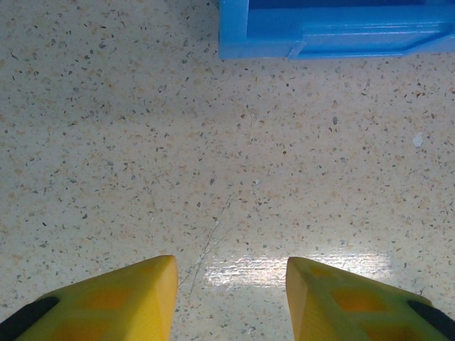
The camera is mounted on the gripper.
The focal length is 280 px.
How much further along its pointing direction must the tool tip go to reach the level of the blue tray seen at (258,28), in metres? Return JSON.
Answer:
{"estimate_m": 0.075}
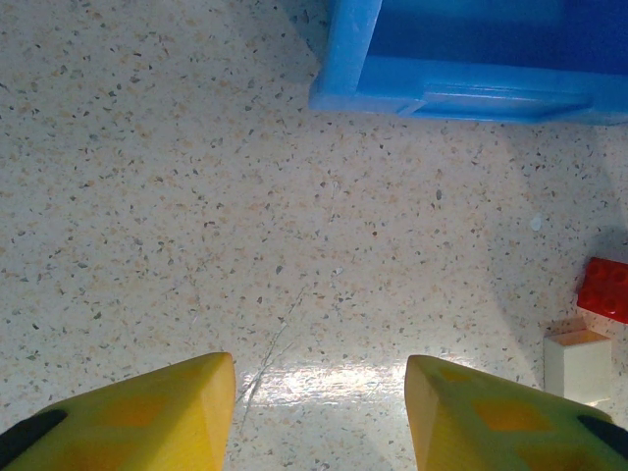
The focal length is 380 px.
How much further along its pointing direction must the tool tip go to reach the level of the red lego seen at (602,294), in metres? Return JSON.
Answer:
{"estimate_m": 0.111}
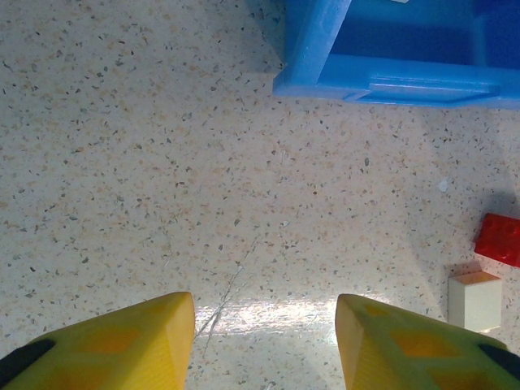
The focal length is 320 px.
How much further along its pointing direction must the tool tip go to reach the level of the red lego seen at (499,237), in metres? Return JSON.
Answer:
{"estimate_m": 0.118}
